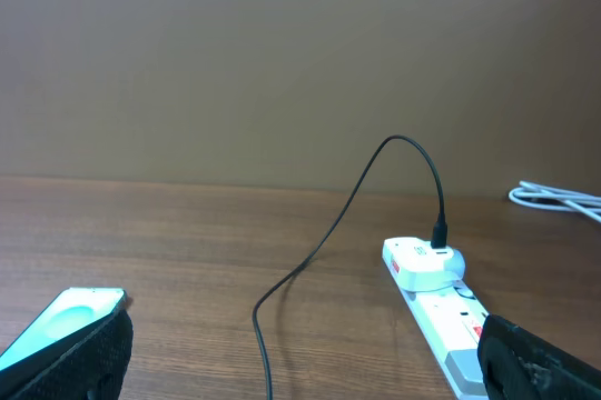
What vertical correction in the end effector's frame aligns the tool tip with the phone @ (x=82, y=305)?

In the end effector's frame, the vertical correction needed to align with the phone @ (x=82, y=305) is 171mm down.

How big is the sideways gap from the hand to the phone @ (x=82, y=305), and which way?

The left-right offset of the phone @ (x=82, y=305) with respect to the end effector is 222mm to the left.

